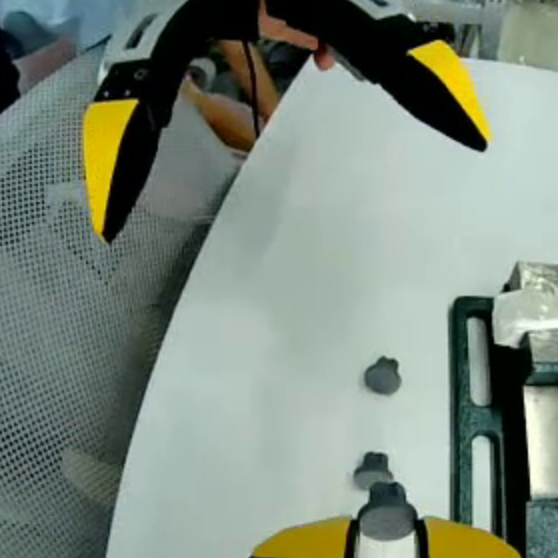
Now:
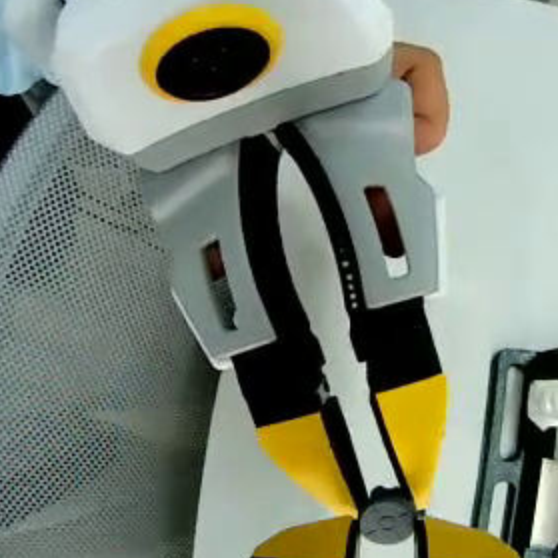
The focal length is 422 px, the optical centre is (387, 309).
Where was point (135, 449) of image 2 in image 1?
[63, 429]
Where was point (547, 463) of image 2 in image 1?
[529, 392]
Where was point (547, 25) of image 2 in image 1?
[478, 71]
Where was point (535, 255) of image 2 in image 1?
[481, 224]
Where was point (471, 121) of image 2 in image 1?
[412, 135]
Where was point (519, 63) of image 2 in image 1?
hidden
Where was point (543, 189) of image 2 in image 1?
[482, 177]
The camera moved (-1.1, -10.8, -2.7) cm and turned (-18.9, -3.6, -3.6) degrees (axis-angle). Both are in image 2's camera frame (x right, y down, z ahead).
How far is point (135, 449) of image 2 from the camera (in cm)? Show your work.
In image 1: (63, 429)
Lens distortion: too large to triangulate
Depth ≈ 25.1 cm
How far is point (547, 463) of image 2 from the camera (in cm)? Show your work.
In image 1: (529, 392)
Lens distortion: too large to triangulate
Depth ≈ 21.9 cm
